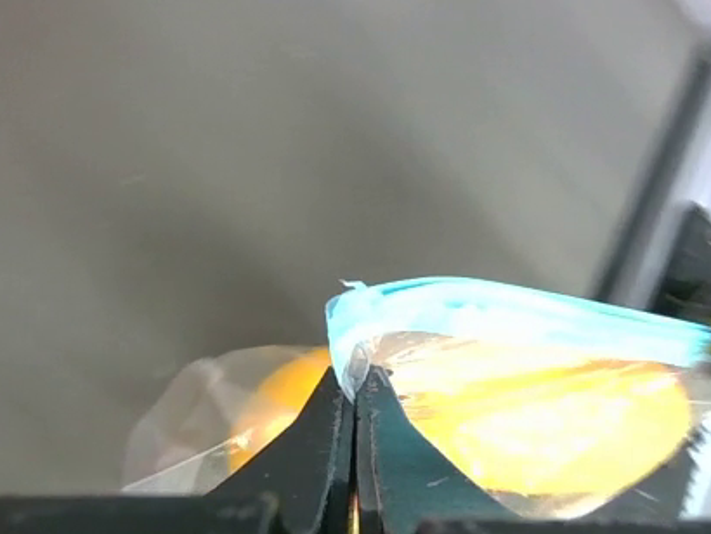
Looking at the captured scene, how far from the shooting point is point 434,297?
0.470 ft

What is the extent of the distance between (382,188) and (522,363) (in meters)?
0.196

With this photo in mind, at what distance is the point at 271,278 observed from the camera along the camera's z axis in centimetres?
31.0

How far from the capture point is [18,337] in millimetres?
245

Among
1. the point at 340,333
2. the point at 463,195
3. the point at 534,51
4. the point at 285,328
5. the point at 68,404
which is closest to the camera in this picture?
the point at 340,333

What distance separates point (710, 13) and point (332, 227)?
0.481 meters

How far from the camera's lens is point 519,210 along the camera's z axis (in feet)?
1.360

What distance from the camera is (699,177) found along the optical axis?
0.541m

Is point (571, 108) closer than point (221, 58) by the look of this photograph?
No

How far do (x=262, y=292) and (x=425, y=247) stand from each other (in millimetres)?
102

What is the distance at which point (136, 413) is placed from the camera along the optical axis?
26.5cm

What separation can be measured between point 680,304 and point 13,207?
16.52 inches

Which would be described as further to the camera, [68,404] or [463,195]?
[463,195]

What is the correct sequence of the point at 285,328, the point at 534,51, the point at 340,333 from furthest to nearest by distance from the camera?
the point at 534,51 → the point at 285,328 → the point at 340,333

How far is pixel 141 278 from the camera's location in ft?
0.903

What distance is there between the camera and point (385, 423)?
11.0 cm

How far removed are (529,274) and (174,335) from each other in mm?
226

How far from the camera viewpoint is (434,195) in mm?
376

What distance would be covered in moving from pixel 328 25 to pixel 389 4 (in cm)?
4.7

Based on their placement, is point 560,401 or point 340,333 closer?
point 340,333

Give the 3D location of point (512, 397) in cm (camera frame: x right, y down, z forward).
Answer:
(4.2, 3.5, 17.9)

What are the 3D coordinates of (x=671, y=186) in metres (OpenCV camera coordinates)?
(0.241, -0.061, 0.517)

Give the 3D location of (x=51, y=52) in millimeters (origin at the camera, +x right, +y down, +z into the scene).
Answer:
(-120, -84, 268)
